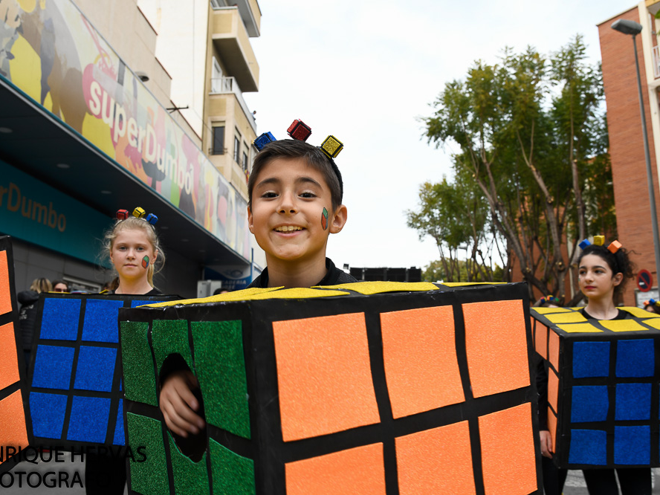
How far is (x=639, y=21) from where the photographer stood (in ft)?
60.5

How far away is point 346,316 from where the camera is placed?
2.78ft

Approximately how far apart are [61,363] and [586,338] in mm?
2506

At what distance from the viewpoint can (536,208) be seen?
842 inches

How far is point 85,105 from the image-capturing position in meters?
6.96

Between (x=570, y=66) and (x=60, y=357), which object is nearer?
(x=60, y=357)

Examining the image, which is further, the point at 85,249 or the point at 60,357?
the point at 85,249

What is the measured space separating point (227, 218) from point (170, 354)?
1388cm

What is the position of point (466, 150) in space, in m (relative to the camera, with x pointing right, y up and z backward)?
(5.07, 3.61, -18.55)

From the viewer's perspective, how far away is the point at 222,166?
18512 millimetres

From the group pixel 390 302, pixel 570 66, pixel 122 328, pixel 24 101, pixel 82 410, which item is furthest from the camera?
pixel 570 66

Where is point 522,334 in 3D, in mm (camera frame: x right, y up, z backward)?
(403, -182, -1050)

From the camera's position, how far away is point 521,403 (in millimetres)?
1048

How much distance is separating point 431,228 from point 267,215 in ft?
104

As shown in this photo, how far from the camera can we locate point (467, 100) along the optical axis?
56.9 feet

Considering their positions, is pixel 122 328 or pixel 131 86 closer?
pixel 122 328

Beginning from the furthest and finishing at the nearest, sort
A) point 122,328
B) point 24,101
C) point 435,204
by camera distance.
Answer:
1. point 435,204
2. point 24,101
3. point 122,328

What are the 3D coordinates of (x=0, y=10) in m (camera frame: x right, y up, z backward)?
(-3.49, 2.50, -5.17)

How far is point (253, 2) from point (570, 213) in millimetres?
17140

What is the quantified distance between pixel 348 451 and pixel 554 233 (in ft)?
60.5

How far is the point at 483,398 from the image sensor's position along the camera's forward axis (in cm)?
99

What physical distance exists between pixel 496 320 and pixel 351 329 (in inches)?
13.7

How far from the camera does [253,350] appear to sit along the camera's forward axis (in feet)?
2.44
